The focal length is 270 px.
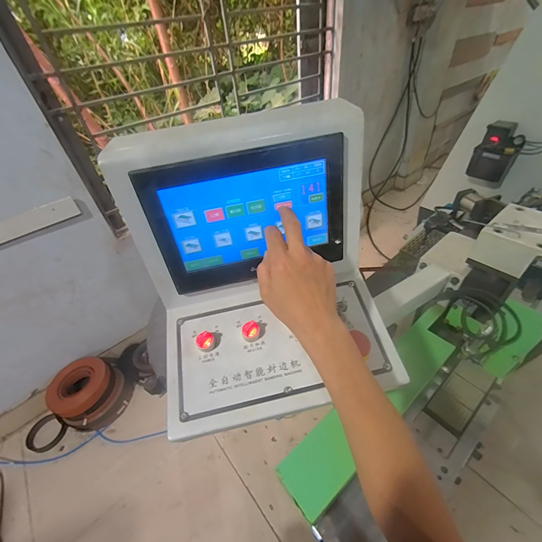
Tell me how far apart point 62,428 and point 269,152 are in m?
1.828

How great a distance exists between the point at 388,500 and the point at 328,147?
40.4cm

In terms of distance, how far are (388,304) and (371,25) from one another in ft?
6.578

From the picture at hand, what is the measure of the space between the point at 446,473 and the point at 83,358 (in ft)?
5.629

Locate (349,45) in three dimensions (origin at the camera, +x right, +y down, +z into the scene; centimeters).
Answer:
(49.6, -142.4, 172.4)

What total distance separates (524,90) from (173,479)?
230.7cm

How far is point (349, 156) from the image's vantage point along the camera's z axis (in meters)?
0.369

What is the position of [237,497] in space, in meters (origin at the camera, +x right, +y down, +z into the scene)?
(-0.148, 1.007, 1.210)

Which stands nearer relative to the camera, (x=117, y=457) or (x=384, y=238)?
(x=117, y=457)

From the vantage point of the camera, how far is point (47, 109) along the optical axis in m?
1.096

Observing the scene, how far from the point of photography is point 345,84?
1.894 meters

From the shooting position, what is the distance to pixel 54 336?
141.6 cm

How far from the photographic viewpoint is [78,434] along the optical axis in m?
1.424

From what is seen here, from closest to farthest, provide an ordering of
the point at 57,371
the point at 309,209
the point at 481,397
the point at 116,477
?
the point at 309,209 < the point at 481,397 < the point at 116,477 < the point at 57,371

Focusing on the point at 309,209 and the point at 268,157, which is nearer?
the point at 268,157

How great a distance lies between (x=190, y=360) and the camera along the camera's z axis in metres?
0.407

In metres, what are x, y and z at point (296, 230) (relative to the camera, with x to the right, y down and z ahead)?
(0.031, -0.049, 0.333)

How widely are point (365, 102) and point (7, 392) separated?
2868mm

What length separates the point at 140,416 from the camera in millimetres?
1505

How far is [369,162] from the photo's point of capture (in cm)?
256.9

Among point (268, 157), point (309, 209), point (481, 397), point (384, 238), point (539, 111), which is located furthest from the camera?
point (384, 238)

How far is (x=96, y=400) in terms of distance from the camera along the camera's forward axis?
146.1cm

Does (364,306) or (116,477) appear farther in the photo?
(116,477)
